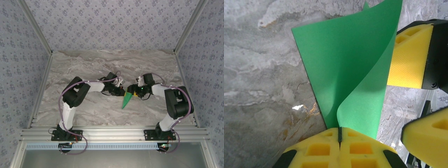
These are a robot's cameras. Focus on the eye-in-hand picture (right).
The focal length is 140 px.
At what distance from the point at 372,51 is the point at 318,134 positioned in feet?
0.21

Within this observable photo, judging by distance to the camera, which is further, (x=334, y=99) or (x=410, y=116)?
(x=410, y=116)

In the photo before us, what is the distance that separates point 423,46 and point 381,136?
0.11 meters

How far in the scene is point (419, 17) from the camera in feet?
0.81

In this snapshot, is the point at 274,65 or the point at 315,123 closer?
the point at 274,65

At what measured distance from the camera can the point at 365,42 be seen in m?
0.10

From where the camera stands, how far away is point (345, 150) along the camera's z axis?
6.2 centimetres

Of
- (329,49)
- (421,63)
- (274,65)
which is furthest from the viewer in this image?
(421,63)

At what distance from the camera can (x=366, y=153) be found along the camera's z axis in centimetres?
7.0

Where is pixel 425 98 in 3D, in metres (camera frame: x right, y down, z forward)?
(0.247, 0.040, 0.382)

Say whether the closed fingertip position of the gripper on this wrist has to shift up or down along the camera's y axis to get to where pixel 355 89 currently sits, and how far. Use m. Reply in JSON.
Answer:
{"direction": "up", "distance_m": 0.032}

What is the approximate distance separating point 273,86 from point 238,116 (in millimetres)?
18

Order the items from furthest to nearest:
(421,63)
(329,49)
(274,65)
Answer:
(421,63)
(329,49)
(274,65)

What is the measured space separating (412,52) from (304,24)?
0.287 feet

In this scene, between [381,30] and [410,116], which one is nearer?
[381,30]

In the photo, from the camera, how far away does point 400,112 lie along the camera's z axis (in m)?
0.22

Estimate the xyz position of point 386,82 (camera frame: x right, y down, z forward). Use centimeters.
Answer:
(3.6, -0.2, 10.2)

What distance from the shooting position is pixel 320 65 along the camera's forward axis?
79mm

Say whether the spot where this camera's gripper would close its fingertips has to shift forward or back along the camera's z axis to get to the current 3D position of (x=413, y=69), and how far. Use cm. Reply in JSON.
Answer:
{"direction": "forward", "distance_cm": 2.5}

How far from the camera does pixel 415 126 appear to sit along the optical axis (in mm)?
56

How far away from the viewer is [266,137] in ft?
0.21

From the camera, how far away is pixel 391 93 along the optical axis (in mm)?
177

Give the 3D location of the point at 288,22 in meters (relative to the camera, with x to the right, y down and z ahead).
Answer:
(-0.024, -0.029, 0.065)

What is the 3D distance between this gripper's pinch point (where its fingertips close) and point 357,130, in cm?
1.7

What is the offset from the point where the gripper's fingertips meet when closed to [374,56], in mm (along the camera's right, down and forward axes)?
(25, -55, 3)

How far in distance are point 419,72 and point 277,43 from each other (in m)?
0.12

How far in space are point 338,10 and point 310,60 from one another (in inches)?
1.60
